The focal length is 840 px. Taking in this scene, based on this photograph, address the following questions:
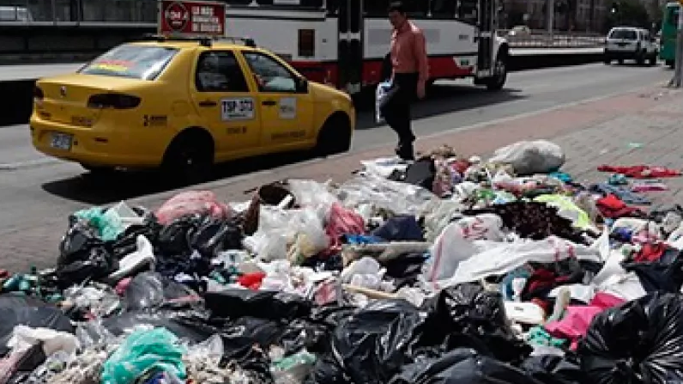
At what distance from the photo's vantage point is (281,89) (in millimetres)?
10601

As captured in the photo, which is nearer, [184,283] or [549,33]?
[184,283]

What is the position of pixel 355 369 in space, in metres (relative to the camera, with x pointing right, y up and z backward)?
(0.06, -0.77, -3.63)

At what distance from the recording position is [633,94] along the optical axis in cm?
2222

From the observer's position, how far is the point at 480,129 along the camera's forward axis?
13.6 meters

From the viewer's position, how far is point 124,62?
9.28 metres

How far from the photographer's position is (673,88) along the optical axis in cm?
2455

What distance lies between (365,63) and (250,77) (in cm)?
738

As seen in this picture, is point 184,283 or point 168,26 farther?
point 168,26

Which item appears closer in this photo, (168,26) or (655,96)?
(168,26)

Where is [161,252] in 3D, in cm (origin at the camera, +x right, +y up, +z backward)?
(-127, -43, -594)

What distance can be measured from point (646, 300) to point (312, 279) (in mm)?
2266

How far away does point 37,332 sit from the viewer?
392cm

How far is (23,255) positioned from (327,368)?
3494 millimetres

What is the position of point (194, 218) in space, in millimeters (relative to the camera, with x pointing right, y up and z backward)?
(-1102, -199, -6303)

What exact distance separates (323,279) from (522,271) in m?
1.25

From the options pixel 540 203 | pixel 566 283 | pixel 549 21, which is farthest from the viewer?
pixel 549 21

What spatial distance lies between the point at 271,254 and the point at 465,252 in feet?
4.49

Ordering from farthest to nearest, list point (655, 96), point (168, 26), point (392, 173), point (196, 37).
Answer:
point (655, 96) → point (168, 26) → point (196, 37) → point (392, 173)

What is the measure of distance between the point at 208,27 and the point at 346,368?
477 inches

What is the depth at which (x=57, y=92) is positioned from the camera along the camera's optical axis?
8816mm

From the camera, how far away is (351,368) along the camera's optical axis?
11.9ft

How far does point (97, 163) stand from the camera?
871 centimetres
